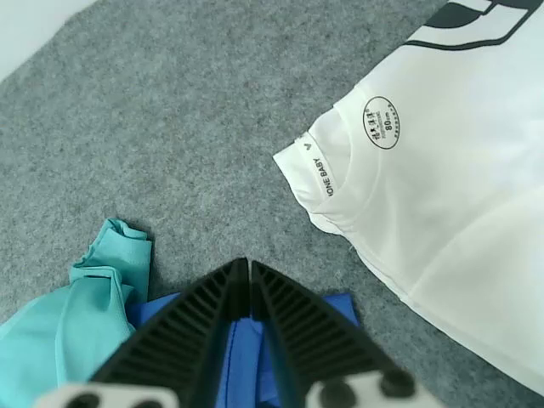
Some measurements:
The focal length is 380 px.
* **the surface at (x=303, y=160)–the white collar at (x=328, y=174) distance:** 0.7 inches
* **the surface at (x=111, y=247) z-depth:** 11.7 inches
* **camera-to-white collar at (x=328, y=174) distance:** 9.1 inches
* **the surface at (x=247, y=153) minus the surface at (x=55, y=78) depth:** -3.6 inches
